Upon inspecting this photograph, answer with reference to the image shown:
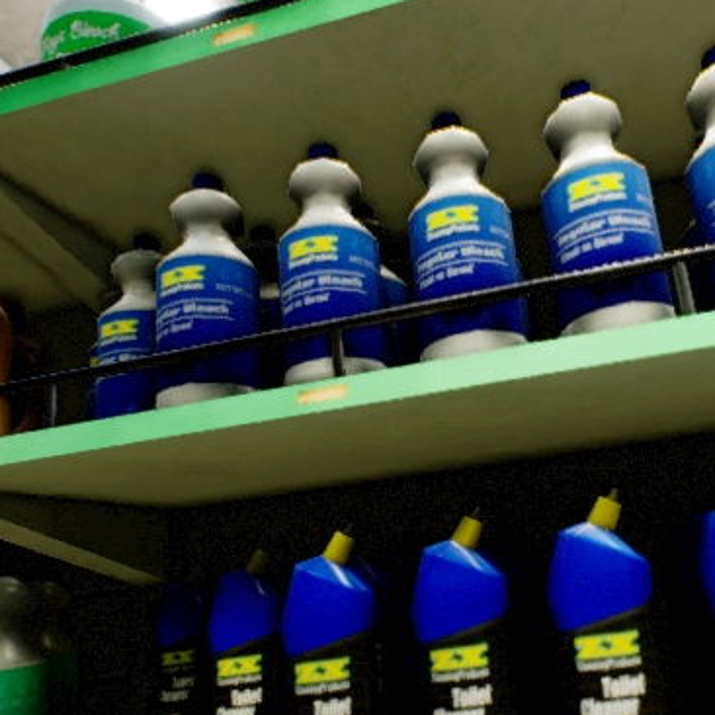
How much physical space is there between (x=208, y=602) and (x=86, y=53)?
1028 mm

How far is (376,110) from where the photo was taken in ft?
3.80

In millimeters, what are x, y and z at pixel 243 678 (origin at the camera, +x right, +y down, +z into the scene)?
(-168, 501, 967)

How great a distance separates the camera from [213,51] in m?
1.05

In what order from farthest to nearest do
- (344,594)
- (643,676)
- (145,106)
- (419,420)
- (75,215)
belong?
(75,215) → (145,106) → (419,420) → (344,594) → (643,676)

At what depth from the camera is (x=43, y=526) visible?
122 cm

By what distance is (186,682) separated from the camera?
1.24m

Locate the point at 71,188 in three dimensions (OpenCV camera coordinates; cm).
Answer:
(-53, -31, 136)

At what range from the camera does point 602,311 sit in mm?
791

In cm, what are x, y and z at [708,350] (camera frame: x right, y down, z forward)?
(41, -1, 67)

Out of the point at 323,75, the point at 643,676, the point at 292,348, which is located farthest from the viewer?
the point at 323,75

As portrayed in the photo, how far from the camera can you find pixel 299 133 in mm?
1215

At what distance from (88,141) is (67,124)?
0.05 meters

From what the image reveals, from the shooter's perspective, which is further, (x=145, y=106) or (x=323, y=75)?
(x=145, y=106)

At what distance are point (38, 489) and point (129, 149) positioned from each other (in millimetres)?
621

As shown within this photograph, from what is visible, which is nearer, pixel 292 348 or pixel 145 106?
pixel 292 348

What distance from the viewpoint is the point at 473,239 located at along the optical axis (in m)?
0.89

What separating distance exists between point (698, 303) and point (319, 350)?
0.64 m

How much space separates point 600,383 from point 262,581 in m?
0.63

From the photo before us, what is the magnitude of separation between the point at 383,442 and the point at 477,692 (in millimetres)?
414

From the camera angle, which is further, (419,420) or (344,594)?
(419,420)

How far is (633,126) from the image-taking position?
1190 millimetres

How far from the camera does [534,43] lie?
101 cm
